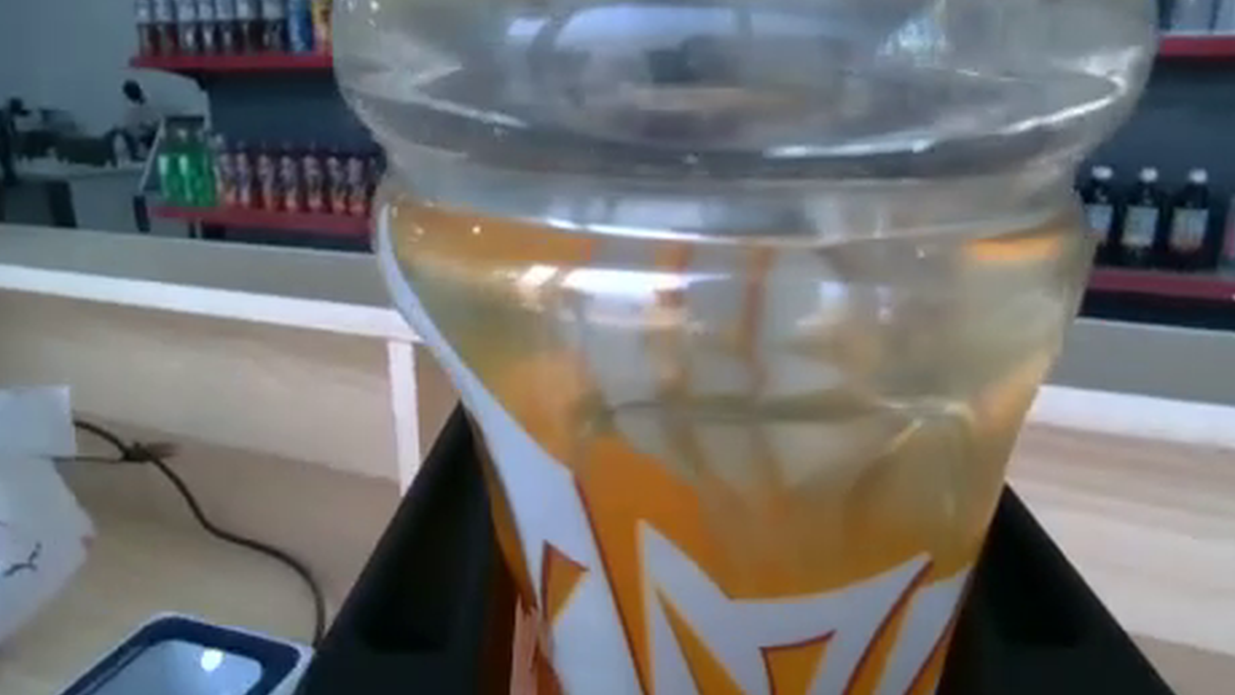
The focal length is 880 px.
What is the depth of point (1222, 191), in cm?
149.8
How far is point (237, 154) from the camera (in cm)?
222.3
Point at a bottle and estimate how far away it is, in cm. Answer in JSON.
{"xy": [1190, 207], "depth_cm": 149.3}
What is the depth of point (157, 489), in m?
0.64
